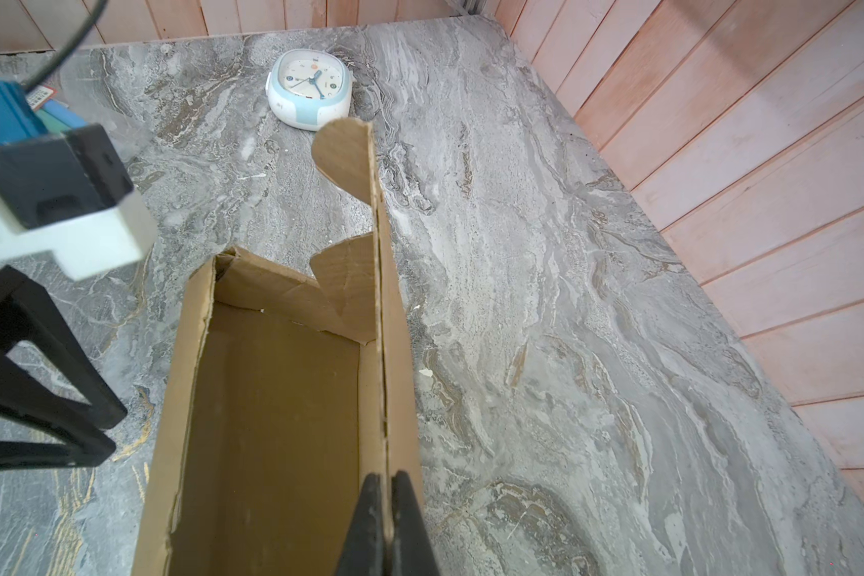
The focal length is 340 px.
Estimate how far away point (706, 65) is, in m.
0.370
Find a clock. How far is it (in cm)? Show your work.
Location: (308, 79)
Endpoints: (266, 83), (351, 96)
Apparent span = √((351 - 266)² + (96 - 83)²) = 86 px
Actual span ≈ 9.6 cm
Distance from the camera = focal length × actual span / apparent span = 340 × 9.6 / 86 = 38.0 cm
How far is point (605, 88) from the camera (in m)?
0.467
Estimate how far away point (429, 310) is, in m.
0.346
